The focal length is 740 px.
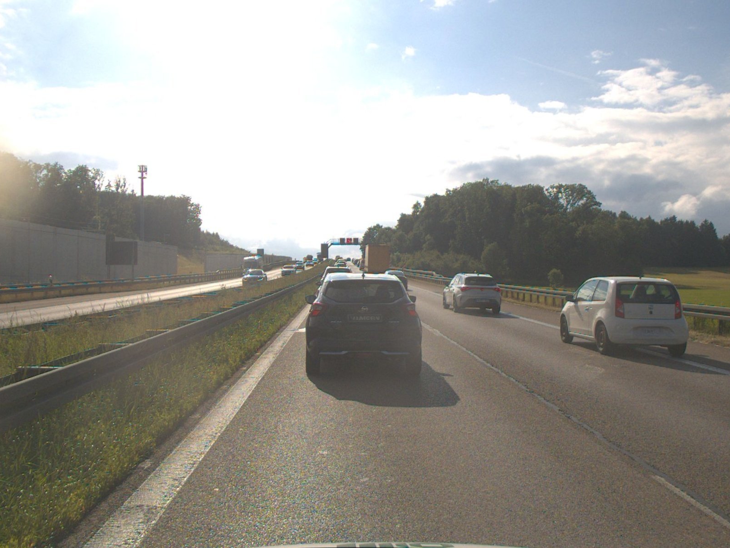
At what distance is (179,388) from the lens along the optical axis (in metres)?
8.17

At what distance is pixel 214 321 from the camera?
487 inches

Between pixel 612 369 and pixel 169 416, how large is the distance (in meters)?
7.55

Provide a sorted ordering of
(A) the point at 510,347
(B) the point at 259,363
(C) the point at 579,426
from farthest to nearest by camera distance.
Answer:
(A) the point at 510,347 > (B) the point at 259,363 > (C) the point at 579,426

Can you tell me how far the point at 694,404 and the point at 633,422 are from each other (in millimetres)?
1636

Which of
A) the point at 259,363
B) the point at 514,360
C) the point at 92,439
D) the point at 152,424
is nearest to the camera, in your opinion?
the point at 92,439

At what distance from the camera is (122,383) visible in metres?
7.53

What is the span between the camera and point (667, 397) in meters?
9.26

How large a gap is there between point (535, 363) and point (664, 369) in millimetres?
2059

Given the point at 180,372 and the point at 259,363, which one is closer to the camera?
the point at 180,372

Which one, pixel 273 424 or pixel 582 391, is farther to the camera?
pixel 582 391

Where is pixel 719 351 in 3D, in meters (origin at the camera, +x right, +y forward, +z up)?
(7.23, 15.12, -1.50)

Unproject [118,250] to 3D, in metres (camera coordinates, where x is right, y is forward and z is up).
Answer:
(-21.82, 64.94, 2.04)

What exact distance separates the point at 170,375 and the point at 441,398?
322cm

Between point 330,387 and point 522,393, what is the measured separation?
2476mm

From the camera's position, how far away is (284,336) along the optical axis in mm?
16941

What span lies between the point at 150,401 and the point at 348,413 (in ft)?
6.90

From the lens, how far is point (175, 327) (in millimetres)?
10918

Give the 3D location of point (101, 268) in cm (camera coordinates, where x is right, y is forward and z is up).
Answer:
(-2665, 7409, 50)

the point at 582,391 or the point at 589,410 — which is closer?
the point at 589,410

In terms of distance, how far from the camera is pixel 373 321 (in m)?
10.5

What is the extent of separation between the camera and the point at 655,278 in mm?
14308

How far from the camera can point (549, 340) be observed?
16.8 meters
